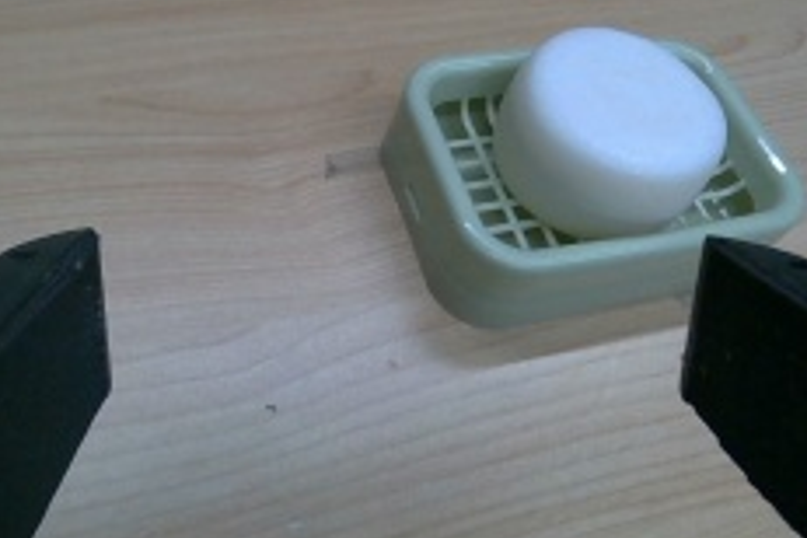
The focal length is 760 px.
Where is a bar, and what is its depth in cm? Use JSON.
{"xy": [609, 131], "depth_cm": 21.7}
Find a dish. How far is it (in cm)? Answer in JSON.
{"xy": [557, 274], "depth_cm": 21.7}
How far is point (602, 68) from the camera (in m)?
0.230
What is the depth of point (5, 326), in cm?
7.2
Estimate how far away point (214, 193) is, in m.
0.249
